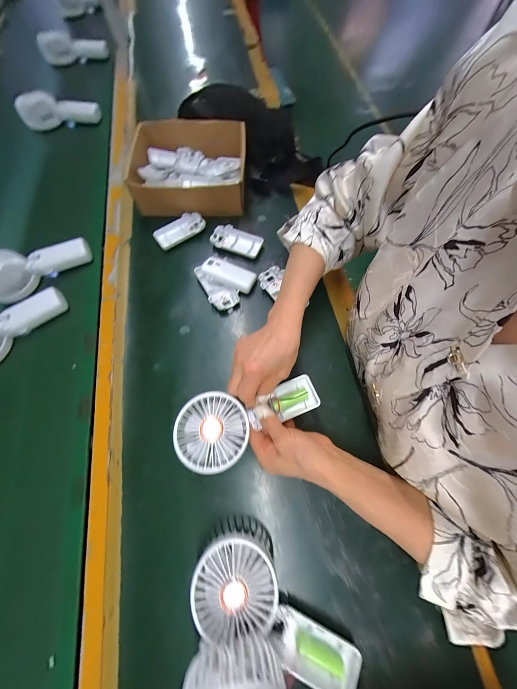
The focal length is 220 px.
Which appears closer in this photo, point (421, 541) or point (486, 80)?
point (486, 80)

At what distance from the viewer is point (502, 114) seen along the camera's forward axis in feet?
0.506

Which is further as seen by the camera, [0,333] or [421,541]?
[0,333]

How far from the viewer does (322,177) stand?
0.295 meters

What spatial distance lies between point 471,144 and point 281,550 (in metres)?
0.435

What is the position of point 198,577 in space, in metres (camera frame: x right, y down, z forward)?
(-0.062, 0.240, 0.229)

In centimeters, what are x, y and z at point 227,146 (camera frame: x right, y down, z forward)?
(-7.6, -48.1, 54.0)

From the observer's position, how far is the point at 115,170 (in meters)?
0.483

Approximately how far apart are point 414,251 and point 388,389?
0.476 feet

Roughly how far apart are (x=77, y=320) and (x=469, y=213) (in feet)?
1.949

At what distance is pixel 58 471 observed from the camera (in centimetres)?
40.1

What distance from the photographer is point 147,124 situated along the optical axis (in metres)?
0.458

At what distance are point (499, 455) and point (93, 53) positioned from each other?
4.409 feet

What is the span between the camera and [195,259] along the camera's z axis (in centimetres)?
43.2

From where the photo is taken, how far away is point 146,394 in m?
0.326

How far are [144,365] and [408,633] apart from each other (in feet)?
1.484

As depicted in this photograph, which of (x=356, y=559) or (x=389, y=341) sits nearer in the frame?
(x=389, y=341)

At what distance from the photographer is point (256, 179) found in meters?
0.452

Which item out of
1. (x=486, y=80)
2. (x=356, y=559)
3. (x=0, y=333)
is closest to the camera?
(x=486, y=80)

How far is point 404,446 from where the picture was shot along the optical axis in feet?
0.723

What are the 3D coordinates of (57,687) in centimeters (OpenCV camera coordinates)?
(-24.6, 41.8, 27.1)

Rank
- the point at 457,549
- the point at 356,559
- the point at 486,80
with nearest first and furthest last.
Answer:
1. the point at 486,80
2. the point at 457,549
3. the point at 356,559

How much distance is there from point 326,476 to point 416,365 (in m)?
0.143
